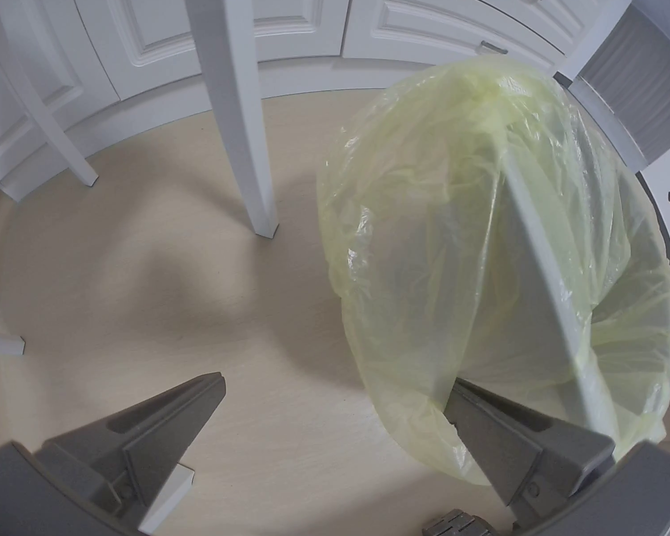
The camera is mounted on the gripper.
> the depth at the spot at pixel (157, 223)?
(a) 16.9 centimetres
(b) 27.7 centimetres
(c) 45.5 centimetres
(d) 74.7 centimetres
(b) 27.7 centimetres
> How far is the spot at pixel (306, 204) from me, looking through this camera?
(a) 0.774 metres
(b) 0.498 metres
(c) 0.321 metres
(c) 0.321 metres
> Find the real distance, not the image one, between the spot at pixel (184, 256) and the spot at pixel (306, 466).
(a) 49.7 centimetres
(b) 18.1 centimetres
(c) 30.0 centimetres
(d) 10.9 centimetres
(c) 30.0 centimetres
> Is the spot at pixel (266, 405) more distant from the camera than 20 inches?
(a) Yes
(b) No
(b) No
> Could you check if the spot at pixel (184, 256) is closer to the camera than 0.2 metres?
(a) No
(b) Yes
(a) No
